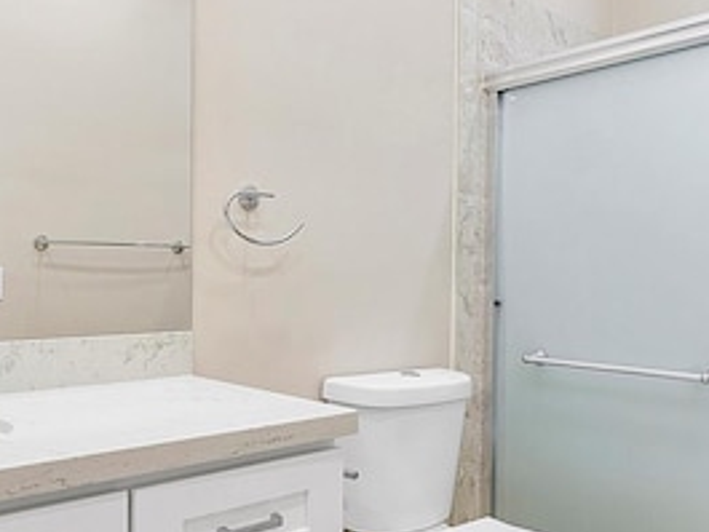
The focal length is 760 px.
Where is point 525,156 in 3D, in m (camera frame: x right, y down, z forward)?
(0.50, -0.32, 2.29)

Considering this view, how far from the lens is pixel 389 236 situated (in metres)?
2.08

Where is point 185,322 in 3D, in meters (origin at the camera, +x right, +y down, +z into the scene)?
(-0.37, 0.12, 1.66)

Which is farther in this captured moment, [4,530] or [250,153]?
[250,153]

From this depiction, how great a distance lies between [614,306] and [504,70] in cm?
79

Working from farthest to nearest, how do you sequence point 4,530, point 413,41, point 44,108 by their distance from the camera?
point 413,41 → point 44,108 → point 4,530

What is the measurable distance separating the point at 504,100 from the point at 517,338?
721 mm

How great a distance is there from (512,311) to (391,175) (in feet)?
1.89

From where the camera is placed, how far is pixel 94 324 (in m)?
1.53

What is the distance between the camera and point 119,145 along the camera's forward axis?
5.20 feet

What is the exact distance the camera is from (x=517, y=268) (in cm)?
229

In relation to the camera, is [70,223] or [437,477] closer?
[70,223]

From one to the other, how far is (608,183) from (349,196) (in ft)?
2.32

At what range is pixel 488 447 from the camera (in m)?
2.33

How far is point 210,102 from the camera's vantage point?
172 centimetres

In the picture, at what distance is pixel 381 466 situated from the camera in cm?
183

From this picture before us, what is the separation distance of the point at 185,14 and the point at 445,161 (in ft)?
2.90

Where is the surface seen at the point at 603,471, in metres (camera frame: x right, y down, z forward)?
(0.67, 0.56, 2.08)

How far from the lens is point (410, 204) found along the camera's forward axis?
2.14 m

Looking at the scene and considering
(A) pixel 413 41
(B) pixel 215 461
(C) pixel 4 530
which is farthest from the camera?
(A) pixel 413 41

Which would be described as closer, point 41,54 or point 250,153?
point 41,54

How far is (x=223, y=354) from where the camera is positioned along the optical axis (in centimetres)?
173

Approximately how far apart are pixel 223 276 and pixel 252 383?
0.86 ft
